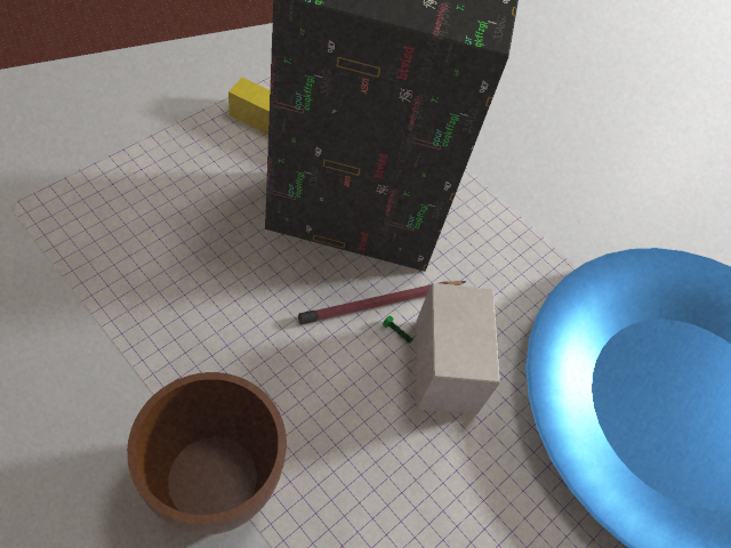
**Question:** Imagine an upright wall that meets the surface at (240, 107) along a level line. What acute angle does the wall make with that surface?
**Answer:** Approx. 0 deg

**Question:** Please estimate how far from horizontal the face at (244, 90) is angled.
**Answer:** Approx. 0 deg

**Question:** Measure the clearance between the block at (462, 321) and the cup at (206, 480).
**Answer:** Approx. 84 millimeters

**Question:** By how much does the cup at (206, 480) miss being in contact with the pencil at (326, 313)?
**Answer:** Approx. 74 millimeters

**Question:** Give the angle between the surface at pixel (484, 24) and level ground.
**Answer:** Approx. 0 deg

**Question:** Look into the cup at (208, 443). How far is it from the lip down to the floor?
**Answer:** Approx. 56 millimeters

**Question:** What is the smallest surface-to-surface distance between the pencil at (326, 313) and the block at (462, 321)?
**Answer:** Approx. 14 millimeters

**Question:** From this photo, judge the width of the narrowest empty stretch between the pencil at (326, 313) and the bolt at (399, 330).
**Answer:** Approx. 8 millimeters

